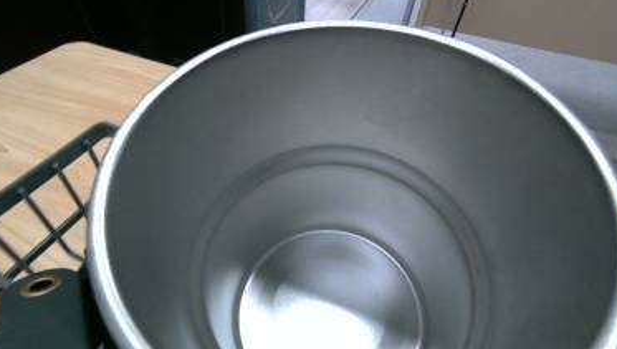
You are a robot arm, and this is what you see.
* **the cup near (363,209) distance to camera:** 10.9 centimetres
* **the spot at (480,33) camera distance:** 134.2 centimetres
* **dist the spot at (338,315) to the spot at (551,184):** 7.1 centimetres
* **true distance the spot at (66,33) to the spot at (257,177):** 131.2 centimetres
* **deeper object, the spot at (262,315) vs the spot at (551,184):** the spot at (262,315)
